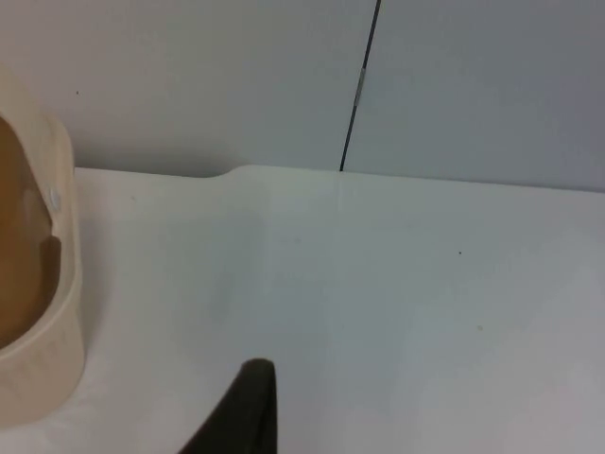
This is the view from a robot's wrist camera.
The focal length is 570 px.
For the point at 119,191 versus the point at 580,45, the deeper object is the point at 119,191.
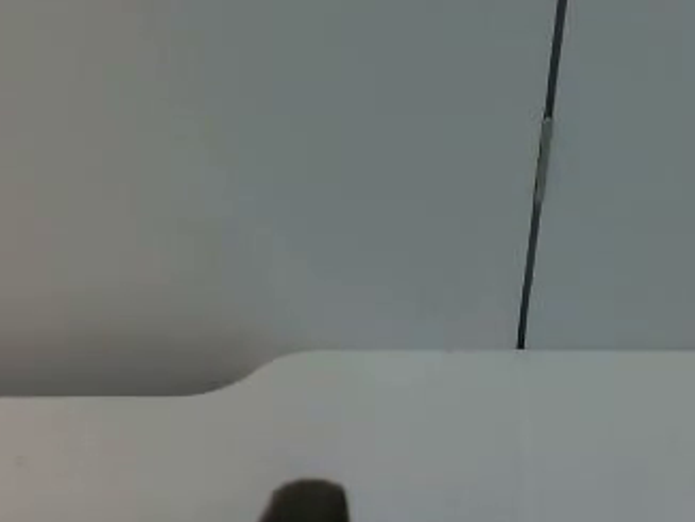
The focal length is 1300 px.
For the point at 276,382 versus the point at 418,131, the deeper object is the point at 276,382.
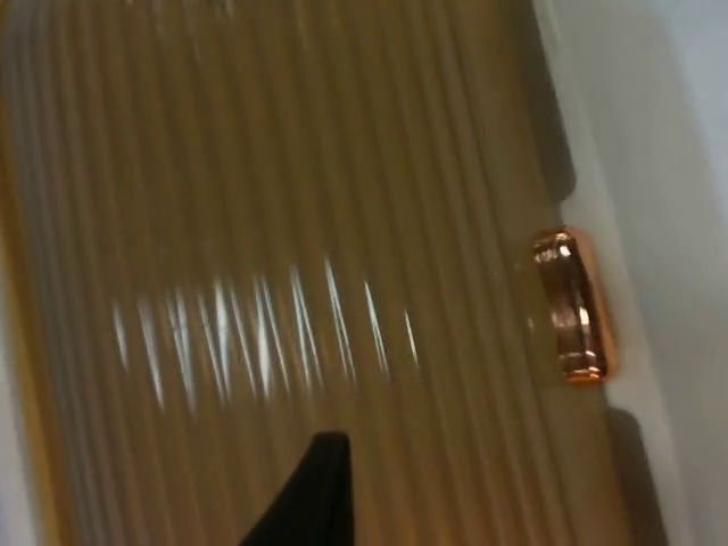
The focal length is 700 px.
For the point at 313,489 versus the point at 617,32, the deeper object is the point at 617,32.
